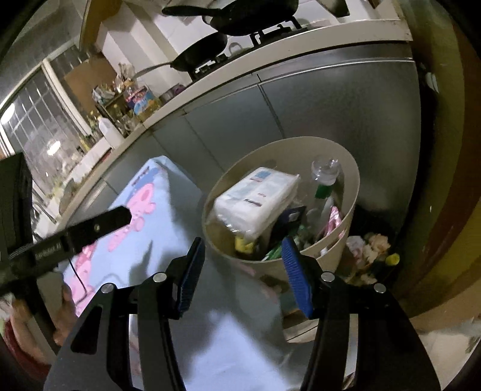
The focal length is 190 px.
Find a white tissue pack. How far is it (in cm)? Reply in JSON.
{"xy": [254, 202], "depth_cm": 19.6}
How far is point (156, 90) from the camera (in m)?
1.09
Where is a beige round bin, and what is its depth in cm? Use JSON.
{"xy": [293, 155], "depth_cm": 29.6}
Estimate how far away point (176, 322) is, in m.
0.14
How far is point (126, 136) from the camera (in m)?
1.05
